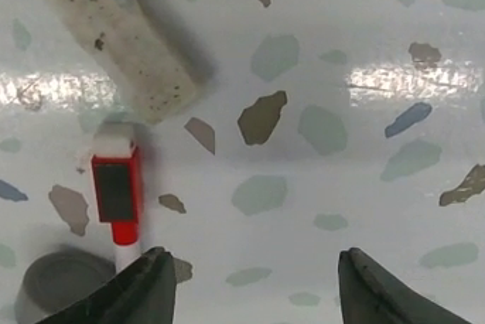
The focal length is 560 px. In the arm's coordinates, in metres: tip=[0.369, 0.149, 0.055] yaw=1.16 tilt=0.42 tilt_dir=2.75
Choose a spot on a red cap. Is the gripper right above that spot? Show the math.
Red cap: at (116, 191)
Going straight down, the gripper lands at: (257, 189)
Gap right in the picture: about -0.045 m
Gap up in the picture: about 0.005 m
Picture right, in the arm's axes = (cos(yaw), sin(yaw)) = (cos(1.16), sin(1.16)) = (0.399, 0.917)
Picture up, in the arm's axes = (-sin(yaw), cos(yaw)) = (-0.917, 0.399)
Move = gap right * picture right + gap up * picture up = -0.045 * (0.399, 0.917) + 0.005 * (-0.917, 0.399) = (-0.023, -0.039) m
New position = tip + move = (0.369, 0.149) + (-0.023, -0.039) = (0.346, 0.110) m
Distance to move = sqrt((-0.023)^2 + (-0.039)^2) = 0.045 m
Lined up (within 0.02 m)? 0.045 >= 0.02, so no
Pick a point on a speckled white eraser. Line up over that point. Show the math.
Speckled white eraser: at (122, 43)
Going straight down, the gripper lands at: (257, 189)
Gap right in the picture: about -0.037 m
Gap up in the picture: about 0.052 m
Picture right, in the arm's axes = (cos(yaw), sin(yaw)) = (cos(1.16), sin(1.16)) = (0.399, 0.917)
Picture up, in the arm's axes = (-sin(yaw), cos(yaw)) = (-0.917, 0.399)
Move = gap right * picture right + gap up * picture up = -0.037 * (0.399, 0.917) + 0.052 * (-0.917, 0.399) = (-0.062, -0.013) m
New position = tip + move = (0.369, 0.149) + (-0.062, -0.013) = (0.307, 0.136) m
Distance to move = sqrt((-0.062)^2 + (-0.013)^2) = 0.063 m
Lined up already (within 0.02 m)? 0.063 >= 0.02, so no
